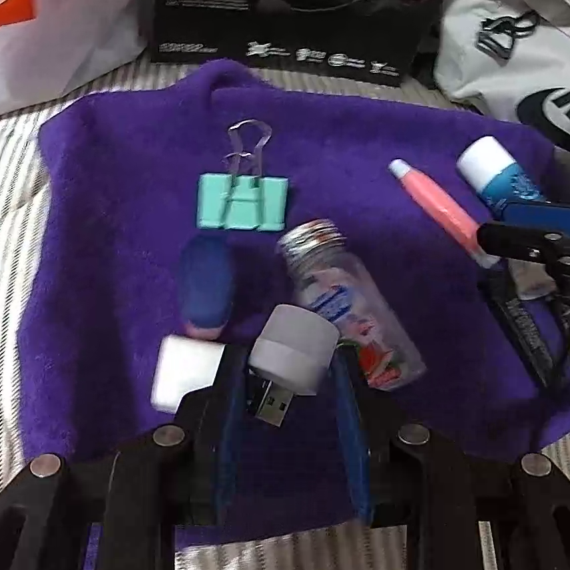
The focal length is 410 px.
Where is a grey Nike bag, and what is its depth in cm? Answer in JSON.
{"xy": [562, 58], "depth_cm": 24.2}
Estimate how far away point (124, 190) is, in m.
0.191
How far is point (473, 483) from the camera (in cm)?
6.4
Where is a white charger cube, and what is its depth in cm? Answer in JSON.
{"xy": [186, 371], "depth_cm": 13.6}
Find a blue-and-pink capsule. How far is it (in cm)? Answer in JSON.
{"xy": [206, 281], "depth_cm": 14.7}
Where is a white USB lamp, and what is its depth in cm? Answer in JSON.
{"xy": [295, 347], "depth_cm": 11.1}
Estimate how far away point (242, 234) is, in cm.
20.1
